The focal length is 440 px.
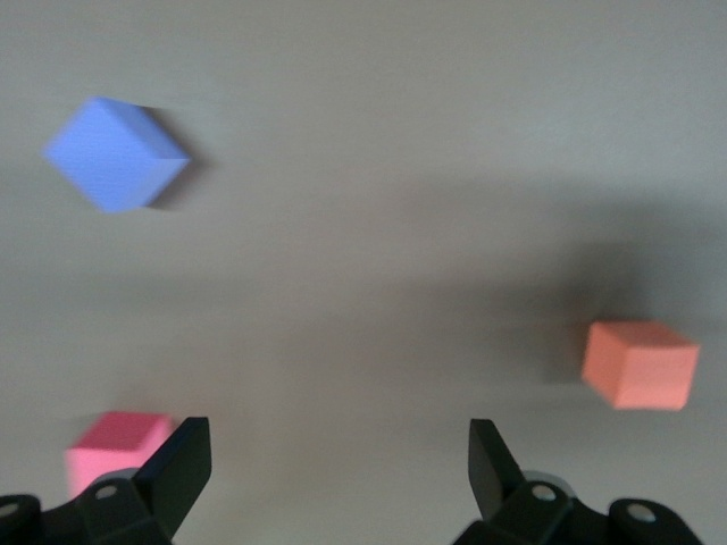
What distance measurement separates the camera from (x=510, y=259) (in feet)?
1.337

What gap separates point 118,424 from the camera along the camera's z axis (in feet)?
1.383

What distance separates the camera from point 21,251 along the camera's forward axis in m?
0.395

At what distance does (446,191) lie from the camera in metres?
0.389

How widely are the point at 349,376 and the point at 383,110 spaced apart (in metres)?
0.249

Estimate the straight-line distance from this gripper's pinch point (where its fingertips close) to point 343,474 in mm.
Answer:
335

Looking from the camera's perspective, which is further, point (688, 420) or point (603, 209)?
point (688, 420)

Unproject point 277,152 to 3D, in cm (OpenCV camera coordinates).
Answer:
(-7.7, -10.7, 37.8)

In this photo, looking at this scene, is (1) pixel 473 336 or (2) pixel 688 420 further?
(2) pixel 688 420

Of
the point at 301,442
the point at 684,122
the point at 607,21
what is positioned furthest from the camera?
the point at 301,442

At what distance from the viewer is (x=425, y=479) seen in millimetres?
470

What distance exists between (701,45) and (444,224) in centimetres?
25.4

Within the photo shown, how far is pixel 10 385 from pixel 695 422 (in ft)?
2.294

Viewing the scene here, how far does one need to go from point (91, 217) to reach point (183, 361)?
0.156 meters

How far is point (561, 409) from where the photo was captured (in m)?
0.451

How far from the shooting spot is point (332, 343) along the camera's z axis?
0.425m

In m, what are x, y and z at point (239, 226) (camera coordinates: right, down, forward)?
(-0.114, -0.046, 0.394)

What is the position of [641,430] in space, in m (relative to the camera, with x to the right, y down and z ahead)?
(0.289, 0.162, 0.461)

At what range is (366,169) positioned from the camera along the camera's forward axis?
38.3 cm

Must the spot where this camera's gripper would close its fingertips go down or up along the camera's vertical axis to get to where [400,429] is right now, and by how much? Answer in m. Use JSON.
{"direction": "down", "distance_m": 0.095}

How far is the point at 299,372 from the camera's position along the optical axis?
1.420ft

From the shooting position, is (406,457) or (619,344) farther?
(406,457)

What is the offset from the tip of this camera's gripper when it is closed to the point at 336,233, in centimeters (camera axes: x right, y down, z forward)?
(-1.7, -10.2, 23.3)

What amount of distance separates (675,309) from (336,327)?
1.081 feet

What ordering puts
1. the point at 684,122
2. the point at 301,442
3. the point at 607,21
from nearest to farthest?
the point at 607,21, the point at 684,122, the point at 301,442

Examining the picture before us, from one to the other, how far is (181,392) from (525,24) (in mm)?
455

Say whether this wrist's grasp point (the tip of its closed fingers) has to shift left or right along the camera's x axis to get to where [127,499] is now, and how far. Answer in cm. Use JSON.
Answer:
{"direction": "left", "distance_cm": 4.5}
